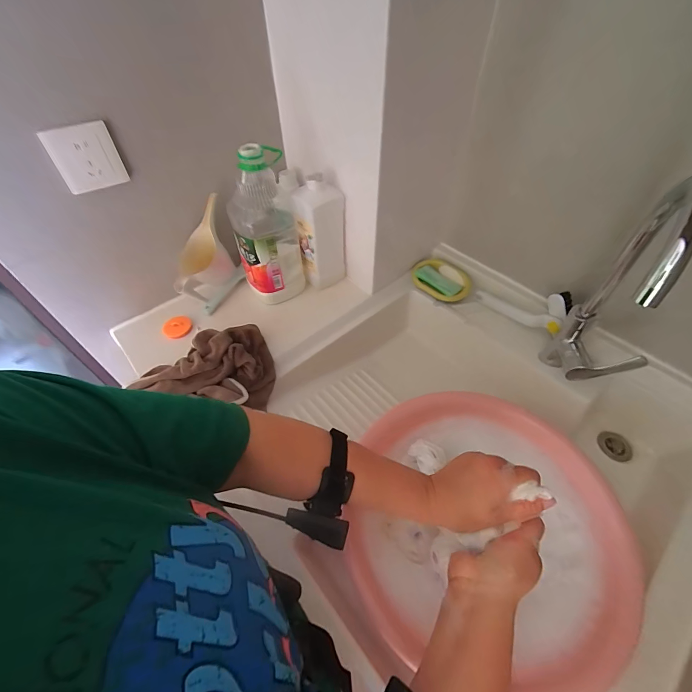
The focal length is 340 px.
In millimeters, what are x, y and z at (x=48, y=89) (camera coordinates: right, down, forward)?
(-379, -328, 433)

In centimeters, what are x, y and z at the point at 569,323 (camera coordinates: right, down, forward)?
(37.3, -3.7, 56.6)

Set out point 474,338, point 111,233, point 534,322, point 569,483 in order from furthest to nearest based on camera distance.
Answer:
point 474,338, point 534,322, point 111,233, point 569,483

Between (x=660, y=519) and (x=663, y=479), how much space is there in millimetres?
177

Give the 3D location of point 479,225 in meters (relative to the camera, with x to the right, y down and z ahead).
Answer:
(0.290, -0.261, 0.735)

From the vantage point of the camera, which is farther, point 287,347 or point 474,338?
point 474,338

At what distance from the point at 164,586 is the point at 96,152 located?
60.3 cm

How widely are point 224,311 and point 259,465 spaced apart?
449 millimetres

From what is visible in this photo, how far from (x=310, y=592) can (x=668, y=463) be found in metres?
0.654

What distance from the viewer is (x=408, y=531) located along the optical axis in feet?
1.600

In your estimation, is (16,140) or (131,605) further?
(16,140)

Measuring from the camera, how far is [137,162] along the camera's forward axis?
58.1cm

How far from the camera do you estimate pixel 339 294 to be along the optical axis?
2.445 feet

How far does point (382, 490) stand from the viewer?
378 millimetres

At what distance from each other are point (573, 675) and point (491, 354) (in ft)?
1.594

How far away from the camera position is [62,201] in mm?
525

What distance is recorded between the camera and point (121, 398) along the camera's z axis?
0.272m

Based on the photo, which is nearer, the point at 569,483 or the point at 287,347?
the point at 569,483

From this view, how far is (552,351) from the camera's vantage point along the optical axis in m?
0.623

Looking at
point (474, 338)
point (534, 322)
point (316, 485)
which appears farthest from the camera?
point (474, 338)

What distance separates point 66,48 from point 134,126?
0.125 meters

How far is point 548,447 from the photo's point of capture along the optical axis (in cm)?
52.2

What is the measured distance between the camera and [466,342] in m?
0.730
